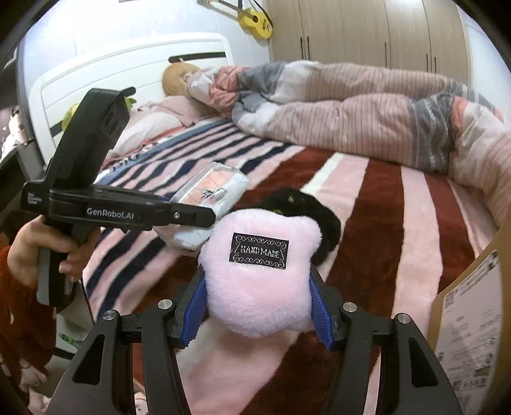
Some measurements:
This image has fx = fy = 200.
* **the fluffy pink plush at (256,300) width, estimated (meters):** 0.055
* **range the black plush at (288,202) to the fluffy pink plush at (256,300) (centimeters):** 11.8
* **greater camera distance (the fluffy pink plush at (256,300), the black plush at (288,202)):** black plush
